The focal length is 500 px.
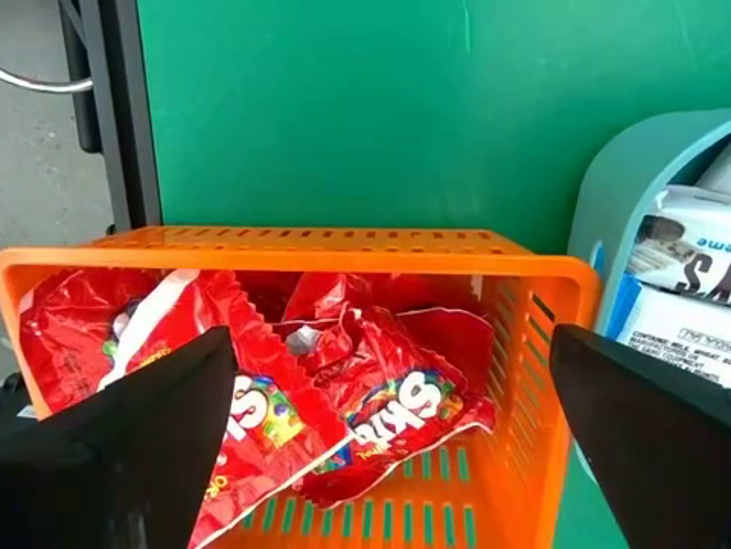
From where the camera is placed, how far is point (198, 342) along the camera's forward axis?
95 mm

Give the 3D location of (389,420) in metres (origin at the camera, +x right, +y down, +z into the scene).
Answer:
(0.007, 0.042, 0.144)

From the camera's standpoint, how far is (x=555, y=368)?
4.27 inches

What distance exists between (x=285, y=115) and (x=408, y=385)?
92mm

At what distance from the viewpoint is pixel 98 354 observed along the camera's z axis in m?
0.137

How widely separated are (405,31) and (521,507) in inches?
5.80

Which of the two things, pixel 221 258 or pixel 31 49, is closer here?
pixel 221 258

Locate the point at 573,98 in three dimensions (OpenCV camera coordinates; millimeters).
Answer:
(62, -53, 151)

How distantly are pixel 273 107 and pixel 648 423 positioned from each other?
5.22 inches

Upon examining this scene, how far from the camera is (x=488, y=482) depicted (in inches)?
7.06

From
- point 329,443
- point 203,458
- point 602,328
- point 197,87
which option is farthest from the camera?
point 197,87

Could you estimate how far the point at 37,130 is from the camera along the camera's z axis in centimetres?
103.6

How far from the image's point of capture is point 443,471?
7.42 inches

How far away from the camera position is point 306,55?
15.2cm

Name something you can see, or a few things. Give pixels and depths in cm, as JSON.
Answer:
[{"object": "orange tray", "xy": [512, 443], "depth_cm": 16.0}, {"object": "blue tray", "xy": [623, 199], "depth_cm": 11.3}]

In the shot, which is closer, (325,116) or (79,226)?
(325,116)

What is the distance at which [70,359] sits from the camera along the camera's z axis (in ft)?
0.447
